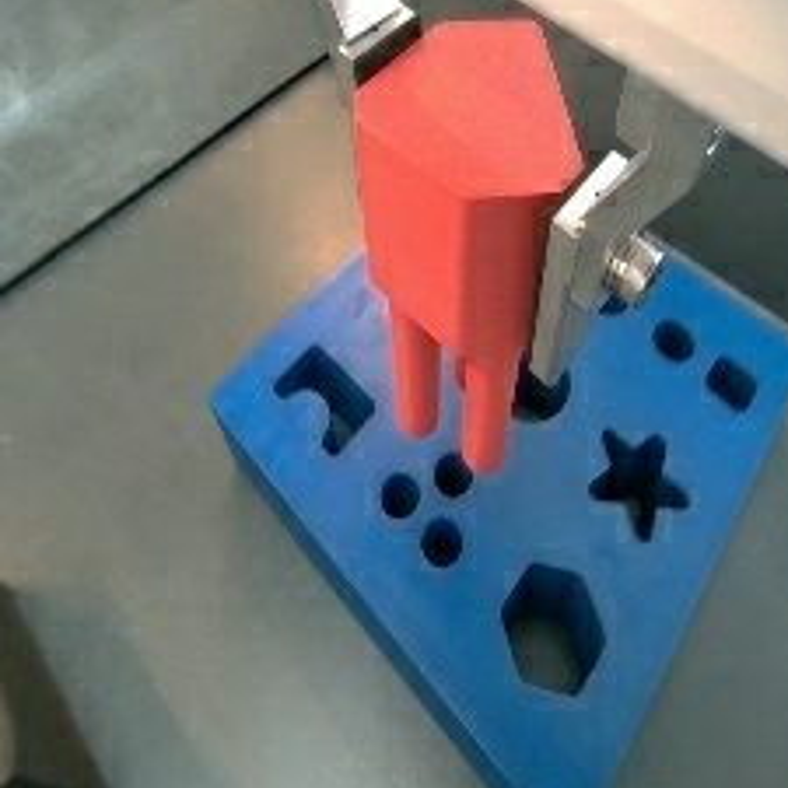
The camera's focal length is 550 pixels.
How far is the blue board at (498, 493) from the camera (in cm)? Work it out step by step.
Actual span ≈ 23.7 cm
Edges: (236, 372), (700, 587)
Span in pixels = √((700 − 236)² + (587 − 372)²) = 511 px
Distance from the camera = focal length × actual span / span in pixels = 550 × 23.7 / 511 = 25.5 cm
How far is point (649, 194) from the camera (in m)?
0.097
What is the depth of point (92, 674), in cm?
26.8
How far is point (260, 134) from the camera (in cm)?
46.8
